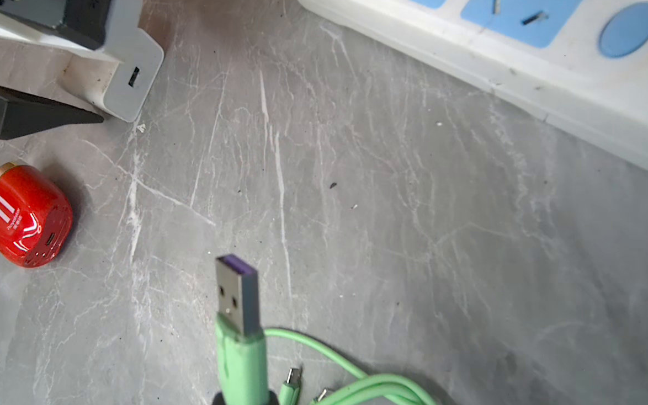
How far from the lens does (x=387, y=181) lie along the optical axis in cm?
18.8

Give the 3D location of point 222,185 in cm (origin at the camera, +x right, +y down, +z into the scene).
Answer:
(-6.0, -0.9, 21.0)

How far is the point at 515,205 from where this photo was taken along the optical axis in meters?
0.17

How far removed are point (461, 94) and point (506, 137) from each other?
0.089ft

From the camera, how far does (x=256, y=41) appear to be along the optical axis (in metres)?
0.23

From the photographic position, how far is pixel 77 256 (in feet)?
0.74

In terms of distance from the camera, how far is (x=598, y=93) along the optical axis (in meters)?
0.15

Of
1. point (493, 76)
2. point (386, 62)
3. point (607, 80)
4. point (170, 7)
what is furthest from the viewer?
point (170, 7)

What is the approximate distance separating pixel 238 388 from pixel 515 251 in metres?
0.13

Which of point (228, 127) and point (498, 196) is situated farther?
point (228, 127)

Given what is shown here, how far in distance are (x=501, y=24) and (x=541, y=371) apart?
4.90 inches

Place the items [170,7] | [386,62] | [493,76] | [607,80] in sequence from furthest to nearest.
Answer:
[170,7] → [386,62] → [493,76] → [607,80]

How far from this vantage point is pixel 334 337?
17.8 cm

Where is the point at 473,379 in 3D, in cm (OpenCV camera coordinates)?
(5.6, 6.5, 16.3)

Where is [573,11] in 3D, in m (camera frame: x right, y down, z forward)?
(0.087, -0.065, 0.157)

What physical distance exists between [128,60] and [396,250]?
19.1 centimetres

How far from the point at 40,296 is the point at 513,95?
0.982 feet

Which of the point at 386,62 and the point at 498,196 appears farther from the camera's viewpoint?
the point at 386,62

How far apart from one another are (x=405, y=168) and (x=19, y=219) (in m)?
0.24

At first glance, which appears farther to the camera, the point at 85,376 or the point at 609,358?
the point at 85,376

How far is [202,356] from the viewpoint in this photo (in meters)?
0.19

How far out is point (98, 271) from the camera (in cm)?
22.0

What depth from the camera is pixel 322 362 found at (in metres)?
0.18
